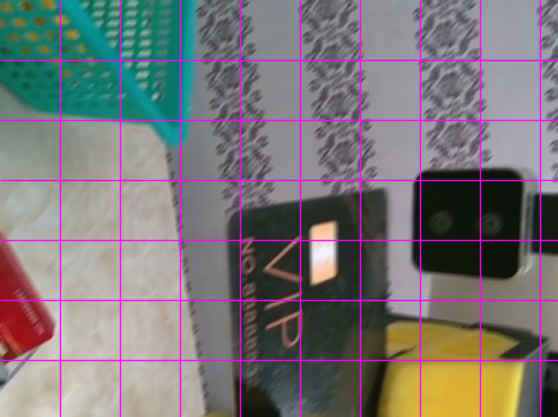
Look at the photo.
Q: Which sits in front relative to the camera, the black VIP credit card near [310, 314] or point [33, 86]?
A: The black VIP credit card near [310, 314]
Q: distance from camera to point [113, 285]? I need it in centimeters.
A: 44.7 cm
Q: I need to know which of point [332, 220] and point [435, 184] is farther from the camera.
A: Point [435, 184]
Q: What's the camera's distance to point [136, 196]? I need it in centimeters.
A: 51.7 cm
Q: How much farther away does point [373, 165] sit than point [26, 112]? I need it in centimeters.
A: 28.7 cm
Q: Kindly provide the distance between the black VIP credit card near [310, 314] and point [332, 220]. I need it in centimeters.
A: 1.8 cm
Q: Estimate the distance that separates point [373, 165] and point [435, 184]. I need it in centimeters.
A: 45.5 cm
